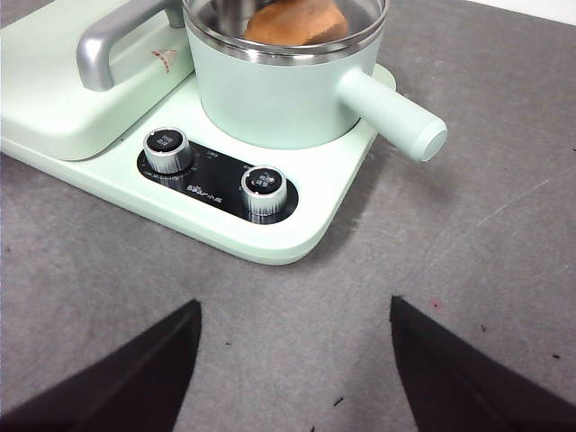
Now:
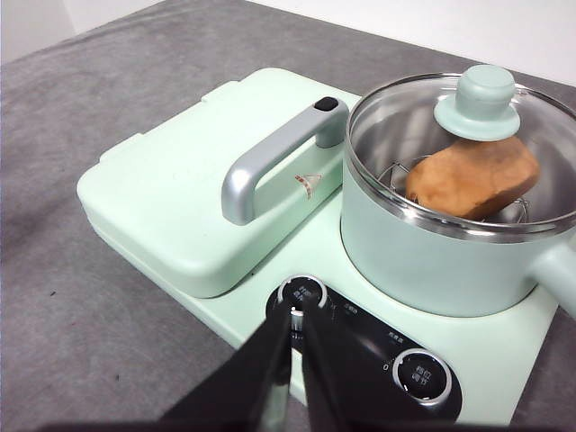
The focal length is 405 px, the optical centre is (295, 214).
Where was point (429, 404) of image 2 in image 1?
[270, 197]
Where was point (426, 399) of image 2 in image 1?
[266, 194]
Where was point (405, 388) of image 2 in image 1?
[250, 190]
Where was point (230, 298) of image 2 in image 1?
[102, 160]
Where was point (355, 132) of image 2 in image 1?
[195, 1]
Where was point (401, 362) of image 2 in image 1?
[248, 175]
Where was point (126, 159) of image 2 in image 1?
out of view
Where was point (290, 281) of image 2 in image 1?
[153, 133]
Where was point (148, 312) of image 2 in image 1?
[30, 197]
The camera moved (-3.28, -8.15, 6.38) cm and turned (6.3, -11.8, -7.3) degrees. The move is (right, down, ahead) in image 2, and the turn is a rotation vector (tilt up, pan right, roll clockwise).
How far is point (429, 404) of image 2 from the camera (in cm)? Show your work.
Same point in image 1: (270, 197)
Lens distortion: small
Corrected for the turn = (270, 197) rotated by (-6.3, 11.8, 7.3) degrees = (353, 244)
Disparity in y = 244 − 404 = -160 px
Pixels from centre = 244 − 214 = 30 px
Depth = (focal length × move down − pixels from centre × move ahead) ÷ disparity = (405 × (-8.15) − 30 × 6.38) ÷ (-160) = (-3300.75 − 191.4) ÷ (-160) = -3492.15 ÷ (-160) = 21.8 cm
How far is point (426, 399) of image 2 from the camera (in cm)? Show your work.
Same point in image 1: (266, 194)
Lens distortion: small
Corrected for the turn = (266, 194) rotated by (-6.3, 11.8, 7.3) degrees = (350, 240)
Disparity in y = 240 − 399 = -159 px
Pixels from centre = 240 − 214 = 26 px
Depth = (focal length × move down − pixels from centre × move ahead) ÷ disparity = (405 × (-8.15) − 26 × 6.38) ÷ (-159) = (-3300.75 − 165.88) ÷ (-159) = -3466.63 ÷ (-159) = 21.8 cm
